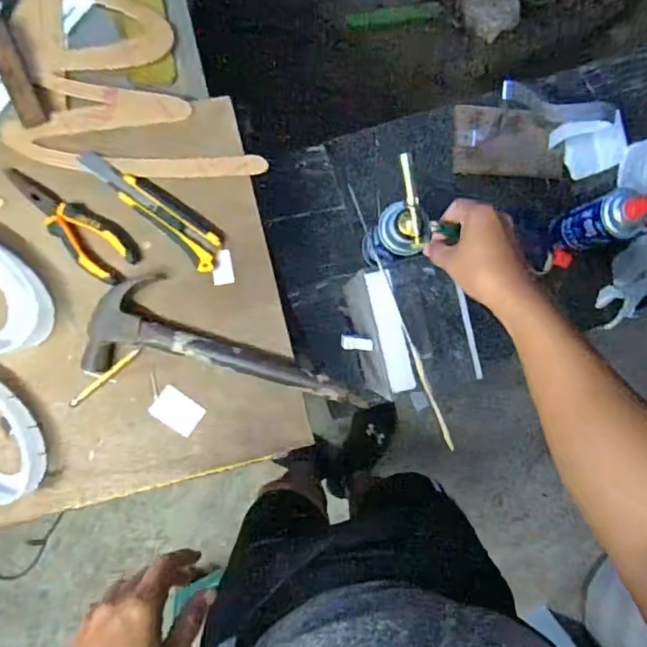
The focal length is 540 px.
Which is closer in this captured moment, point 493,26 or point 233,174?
point 233,174

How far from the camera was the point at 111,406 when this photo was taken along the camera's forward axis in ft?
2.102

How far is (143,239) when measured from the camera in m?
0.641

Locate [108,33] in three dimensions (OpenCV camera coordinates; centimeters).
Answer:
(-24.1, -32.9, 67.4)

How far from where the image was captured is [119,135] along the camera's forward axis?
2.107ft

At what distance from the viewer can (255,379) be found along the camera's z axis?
640 mm

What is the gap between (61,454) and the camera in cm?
63.6

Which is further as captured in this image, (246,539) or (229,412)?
(246,539)

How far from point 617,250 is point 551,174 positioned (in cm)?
16.4

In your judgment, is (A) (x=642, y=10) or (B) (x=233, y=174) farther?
(A) (x=642, y=10)

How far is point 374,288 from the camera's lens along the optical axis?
2.061ft

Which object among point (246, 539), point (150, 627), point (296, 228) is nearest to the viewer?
point (150, 627)

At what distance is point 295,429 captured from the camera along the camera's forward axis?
2.162 ft

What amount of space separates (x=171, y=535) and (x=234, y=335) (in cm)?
91.9

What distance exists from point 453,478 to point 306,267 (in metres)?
0.863

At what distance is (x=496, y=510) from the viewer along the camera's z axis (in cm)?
140.0

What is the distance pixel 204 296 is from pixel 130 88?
25.2cm

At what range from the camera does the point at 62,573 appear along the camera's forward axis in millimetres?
1355

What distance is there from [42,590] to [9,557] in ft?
0.367

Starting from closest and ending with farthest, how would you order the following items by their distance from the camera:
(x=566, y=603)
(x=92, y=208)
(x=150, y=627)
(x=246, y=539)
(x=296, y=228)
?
(x=150, y=627), (x=92, y=208), (x=246, y=539), (x=296, y=228), (x=566, y=603)

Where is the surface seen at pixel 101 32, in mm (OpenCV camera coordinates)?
(-247, -328, 671)

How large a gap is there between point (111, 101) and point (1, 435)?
0.394 meters

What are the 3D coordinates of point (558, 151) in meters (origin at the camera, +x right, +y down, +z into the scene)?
(0.378, -0.270, 0.853)
